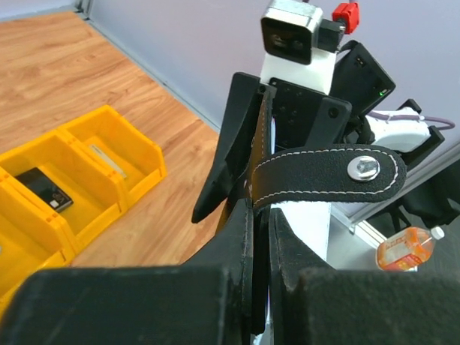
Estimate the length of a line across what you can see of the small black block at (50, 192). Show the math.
Physical size ≈ 8.8 cm
Opposite edges: (25, 171), (67, 206)
Apparent size = sqrt((67 - 25)^2 + (206 - 171)^2) = 55 px
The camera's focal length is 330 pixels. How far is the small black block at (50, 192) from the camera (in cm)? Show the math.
Distance from the camera = focal length * physical size / apparent size = 330 * 8.8 / 55 = 52.8 cm
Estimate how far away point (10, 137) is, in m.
0.577
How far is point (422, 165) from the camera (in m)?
0.857
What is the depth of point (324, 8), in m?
0.735
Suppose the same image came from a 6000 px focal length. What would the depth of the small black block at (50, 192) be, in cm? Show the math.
Distance from the camera = focal length * physical size / apparent size = 6000 * 8.8 / 55 = 960.0 cm
